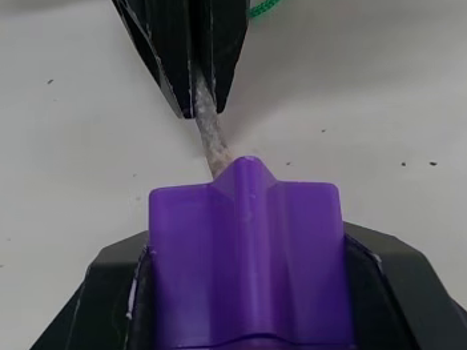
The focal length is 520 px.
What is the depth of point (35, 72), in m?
0.138
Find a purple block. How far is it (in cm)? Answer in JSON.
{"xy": [246, 245], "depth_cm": 7.5}
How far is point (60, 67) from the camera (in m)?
0.137
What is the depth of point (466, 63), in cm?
12.3
